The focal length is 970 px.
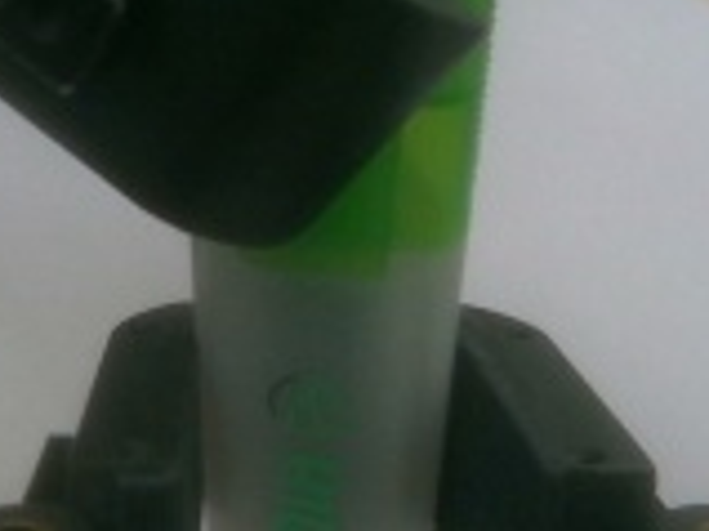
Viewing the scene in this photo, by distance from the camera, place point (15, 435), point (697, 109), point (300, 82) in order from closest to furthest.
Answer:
point (300, 82)
point (15, 435)
point (697, 109)

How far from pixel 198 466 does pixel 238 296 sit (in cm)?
1.6

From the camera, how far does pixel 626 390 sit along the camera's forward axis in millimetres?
228

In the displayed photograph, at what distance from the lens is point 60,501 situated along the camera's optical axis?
77 mm

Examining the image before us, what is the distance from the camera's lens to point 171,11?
6.0 cm

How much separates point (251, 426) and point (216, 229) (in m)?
0.022

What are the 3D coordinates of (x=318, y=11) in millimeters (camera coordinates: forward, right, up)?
(50, -2, 13)

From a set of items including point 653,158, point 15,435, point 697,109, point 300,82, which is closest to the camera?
point 300,82

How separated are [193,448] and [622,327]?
18.2 centimetres

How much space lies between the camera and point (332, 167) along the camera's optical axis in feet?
0.202

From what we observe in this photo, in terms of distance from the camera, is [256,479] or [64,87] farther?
[256,479]

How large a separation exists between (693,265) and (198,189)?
0.224m

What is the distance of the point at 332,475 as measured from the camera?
0.086 metres

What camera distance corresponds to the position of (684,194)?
0.296 m

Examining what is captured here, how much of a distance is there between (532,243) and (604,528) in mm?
195

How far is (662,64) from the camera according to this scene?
0.359 meters

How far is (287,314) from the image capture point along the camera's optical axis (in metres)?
0.078

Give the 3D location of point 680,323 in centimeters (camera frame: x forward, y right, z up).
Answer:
(24.9, 7.9, -1.5)

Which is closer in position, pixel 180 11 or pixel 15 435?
pixel 180 11

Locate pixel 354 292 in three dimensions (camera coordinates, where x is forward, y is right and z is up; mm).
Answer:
(77, 0, -2)

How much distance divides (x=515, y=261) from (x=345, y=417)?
18.2 centimetres

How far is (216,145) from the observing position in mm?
66

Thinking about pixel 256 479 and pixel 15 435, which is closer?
pixel 256 479
